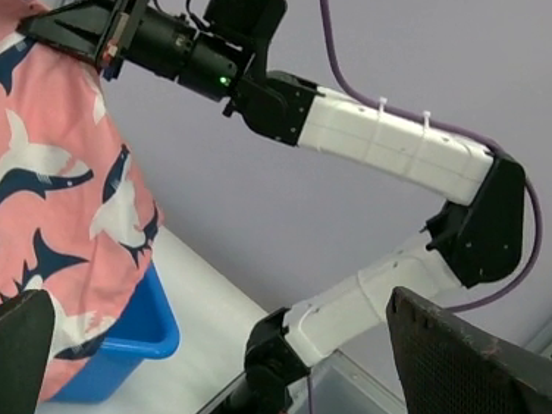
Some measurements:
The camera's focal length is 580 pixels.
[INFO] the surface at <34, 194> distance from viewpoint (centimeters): 48.9
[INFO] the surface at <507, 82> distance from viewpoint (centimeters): 83.1
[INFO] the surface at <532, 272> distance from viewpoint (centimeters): 85.3
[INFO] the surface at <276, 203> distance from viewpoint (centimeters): 99.0
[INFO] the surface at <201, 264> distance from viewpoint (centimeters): 100.6
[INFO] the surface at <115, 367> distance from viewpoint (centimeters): 56.8
